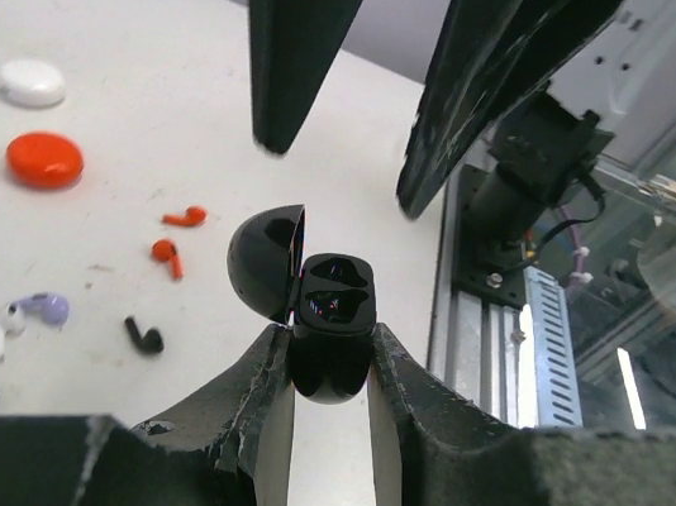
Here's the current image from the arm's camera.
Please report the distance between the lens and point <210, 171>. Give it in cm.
approximately 42.6cm

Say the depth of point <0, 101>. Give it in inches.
approximately 15.7in

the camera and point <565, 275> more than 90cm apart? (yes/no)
no

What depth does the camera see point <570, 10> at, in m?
approximately 0.128m

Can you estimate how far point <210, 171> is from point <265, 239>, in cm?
approximately 32.6cm

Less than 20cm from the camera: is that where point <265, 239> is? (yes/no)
yes

